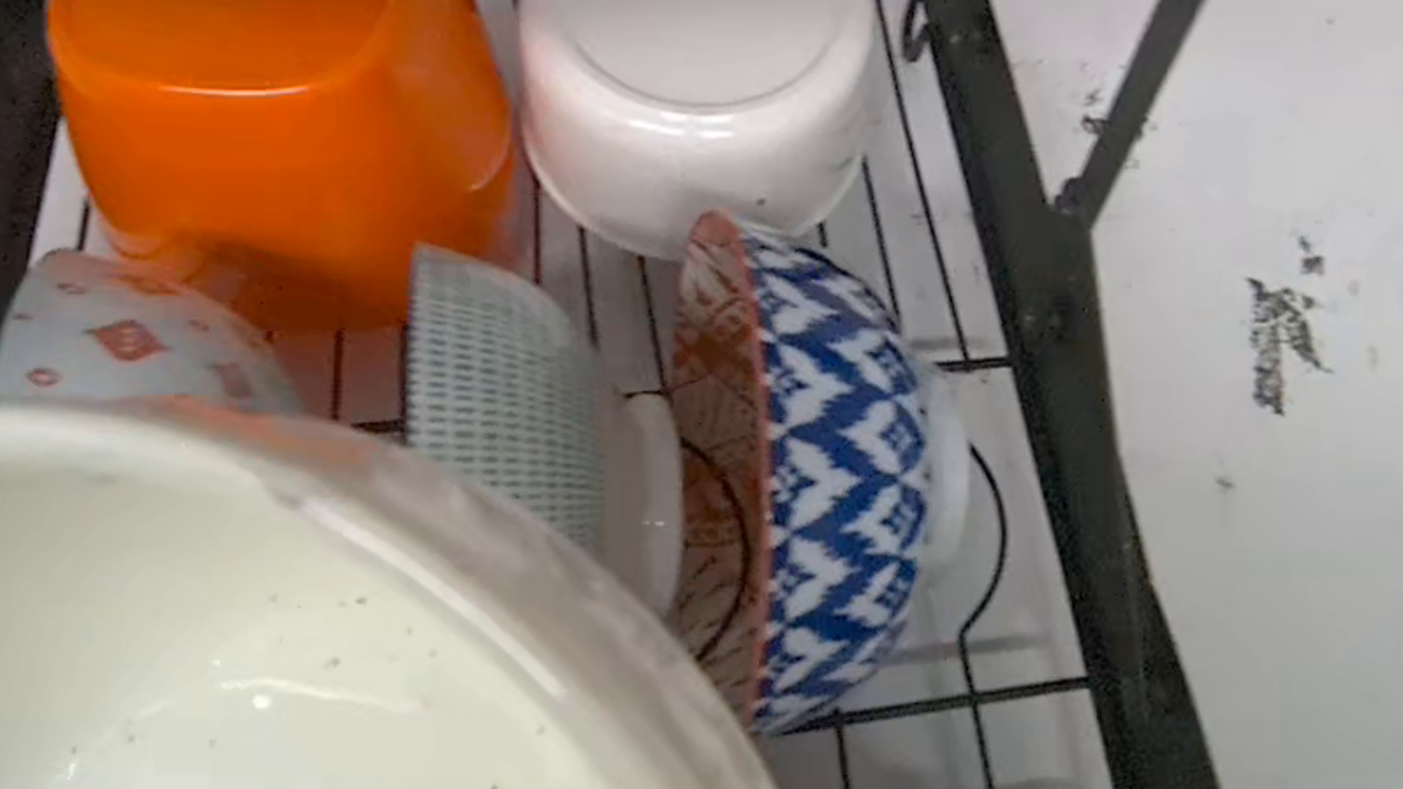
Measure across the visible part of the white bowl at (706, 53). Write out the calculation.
Real size ≈ 9.8 cm
Edge pixels: (524, 97), (883, 81)
Apparent size = √((883 - 524)² + (97 - 81)²) = 359 px
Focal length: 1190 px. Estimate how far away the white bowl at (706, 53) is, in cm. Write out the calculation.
Distance from the camera = focal length · real size / apparent size = 1190 · 9.8 / 359 = 32.5 cm
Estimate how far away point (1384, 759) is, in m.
0.330
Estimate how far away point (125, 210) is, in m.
0.301
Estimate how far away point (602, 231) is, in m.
0.347
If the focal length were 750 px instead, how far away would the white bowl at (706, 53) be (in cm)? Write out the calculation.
Distance from the camera = focal length · real size / apparent size = 750 · 9.8 / 359 = 20.5 cm
